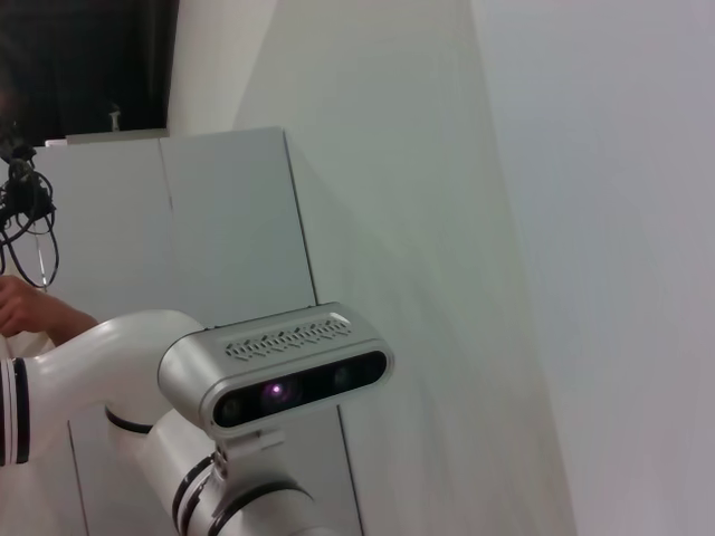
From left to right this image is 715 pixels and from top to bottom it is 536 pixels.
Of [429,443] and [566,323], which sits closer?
[566,323]

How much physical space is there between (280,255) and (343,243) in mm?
251

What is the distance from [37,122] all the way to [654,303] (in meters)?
3.106

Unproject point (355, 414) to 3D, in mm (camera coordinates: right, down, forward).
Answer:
(-23, 357, 1667)

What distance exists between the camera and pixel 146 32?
10.013 feet

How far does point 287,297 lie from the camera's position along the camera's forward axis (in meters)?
1.757

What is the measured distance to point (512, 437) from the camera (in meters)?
1.087

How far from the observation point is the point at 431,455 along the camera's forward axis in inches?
53.11

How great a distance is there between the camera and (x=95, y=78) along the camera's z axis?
3.124 metres

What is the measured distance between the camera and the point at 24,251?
61.76 inches

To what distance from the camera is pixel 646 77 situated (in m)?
0.539

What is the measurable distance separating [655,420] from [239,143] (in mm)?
1410

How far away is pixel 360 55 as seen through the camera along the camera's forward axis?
54.19 inches

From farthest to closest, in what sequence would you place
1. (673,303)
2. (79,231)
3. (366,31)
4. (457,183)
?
(79,231), (366,31), (457,183), (673,303)

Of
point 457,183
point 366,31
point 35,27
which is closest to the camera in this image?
point 457,183

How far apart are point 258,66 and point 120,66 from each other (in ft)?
4.933

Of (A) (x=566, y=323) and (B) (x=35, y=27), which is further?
(B) (x=35, y=27)

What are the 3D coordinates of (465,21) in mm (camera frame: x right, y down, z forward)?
(154, -383, 1048)

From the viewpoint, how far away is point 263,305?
1.734m

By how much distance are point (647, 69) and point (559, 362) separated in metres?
0.297

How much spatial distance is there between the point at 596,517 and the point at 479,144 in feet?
1.921

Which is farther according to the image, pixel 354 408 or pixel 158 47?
pixel 158 47

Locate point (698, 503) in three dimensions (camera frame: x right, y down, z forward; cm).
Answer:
(26.7, 18.7, 54.7)
